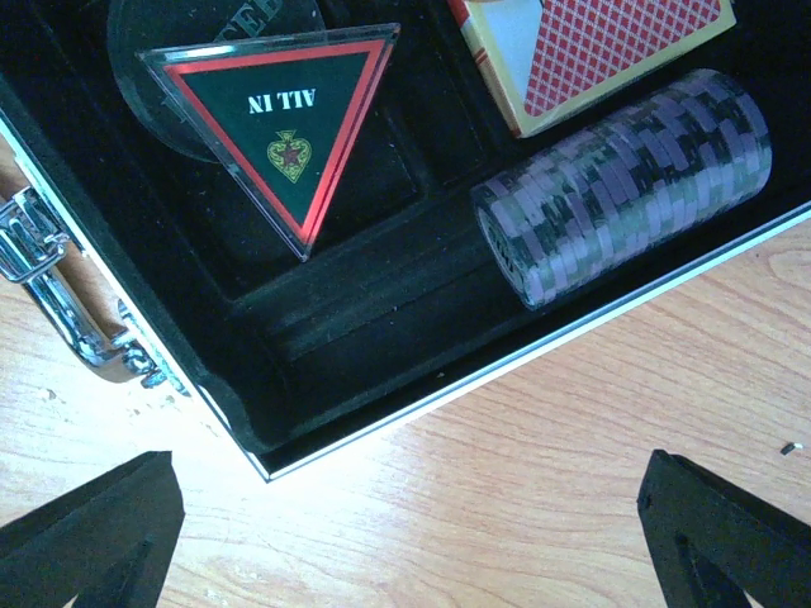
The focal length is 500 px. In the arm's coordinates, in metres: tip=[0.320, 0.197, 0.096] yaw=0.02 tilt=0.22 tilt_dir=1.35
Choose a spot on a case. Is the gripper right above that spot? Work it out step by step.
Case: at (336, 347)
Where the gripper would land: (402, 363)
Error right in the picture ≈ -0.022 m
Error up in the picture ≈ -0.001 m
Picture right, in the arm's axes = (cos(yaw), sin(yaw)) = (cos(0.02), sin(0.02)) = (1.000, 0.020)
Picture up, in the arm's axes = (-sin(yaw), cos(yaw)) = (-0.020, 1.000)
Move = error right · picture right + error up · picture up = -0.022 · (1.000, 0.020) + (-0.001) · (-0.020, 1.000) = (-0.022, -0.001) m
Target = tip + move = (0.320, 0.197) + (-0.022, -0.001) = (0.298, 0.196) m
Length of the move = √((-0.022)² + (-0.001)²) = 0.022 m
Lined up (within 0.02 m)? 0.022 ≥ 0.02, so no
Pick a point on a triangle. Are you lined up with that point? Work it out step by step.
Triangle: at (276, 104)
Where the gripper would land: (402, 363)
Error right in the picture ≈ -0.035 m
Error up in the picture ≈ 0.077 m
Picture right, in the arm's axes = (cos(yaw), sin(yaw)) = (cos(0.02), sin(0.02)) = (1.000, 0.020)
Picture up, in the arm's axes = (-sin(yaw), cos(yaw)) = (-0.020, 1.000)
Move = error right · picture right + error up · picture up = -0.035 · (1.000, 0.020) + 0.077 · (-0.020, 1.000) = (-0.037, 0.076) m
Target = tip + move = (0.320, 0.197) + (-0.037, 0.076) = (0.283, 0.273) m
Length of the move = √((-0.037)² + 0.076²) = 0.085 m
Lined up (within 0.02 m)? 0.085 ≥ 0.02, so no
